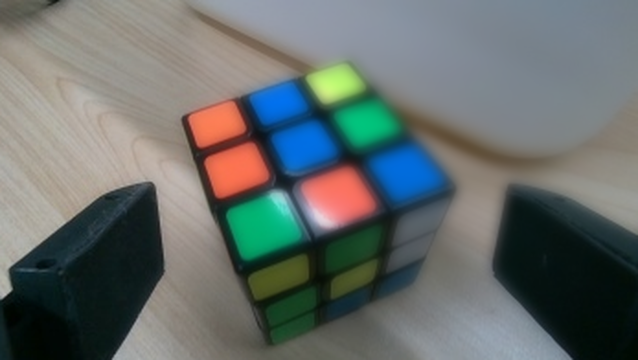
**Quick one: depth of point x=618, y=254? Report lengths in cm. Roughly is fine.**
~7cm

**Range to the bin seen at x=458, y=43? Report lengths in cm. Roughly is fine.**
~14cm

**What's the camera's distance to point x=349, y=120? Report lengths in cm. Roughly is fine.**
~11cm

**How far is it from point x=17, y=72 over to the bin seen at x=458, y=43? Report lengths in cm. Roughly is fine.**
~24cm

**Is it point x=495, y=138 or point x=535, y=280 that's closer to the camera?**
point x=535, y=280

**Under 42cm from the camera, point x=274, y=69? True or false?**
true

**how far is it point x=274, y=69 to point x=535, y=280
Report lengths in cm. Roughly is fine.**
~17cm

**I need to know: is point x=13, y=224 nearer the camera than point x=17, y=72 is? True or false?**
true

